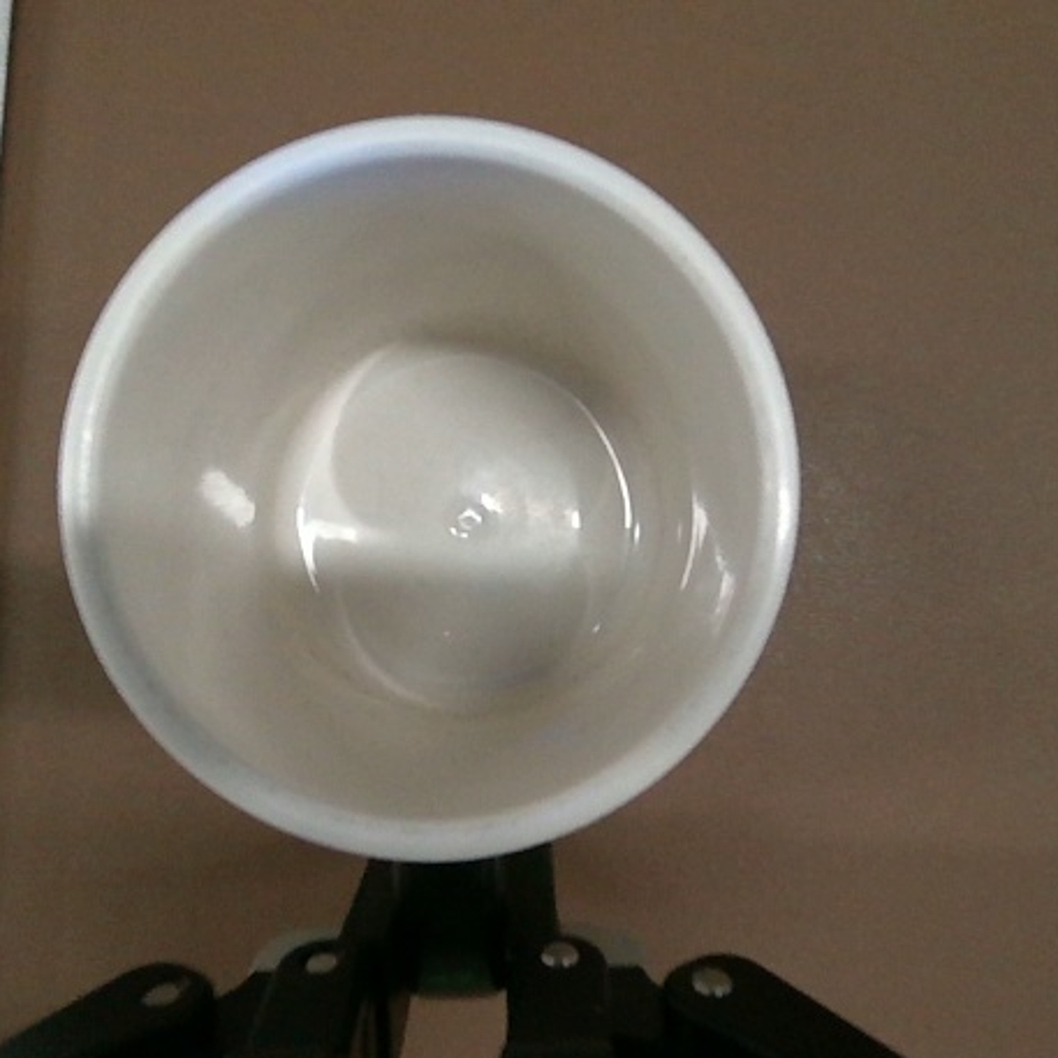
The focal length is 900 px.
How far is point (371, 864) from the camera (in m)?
0.150
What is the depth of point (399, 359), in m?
0.183
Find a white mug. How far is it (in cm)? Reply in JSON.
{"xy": [431, 457], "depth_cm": 19.0}
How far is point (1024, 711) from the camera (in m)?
0.201
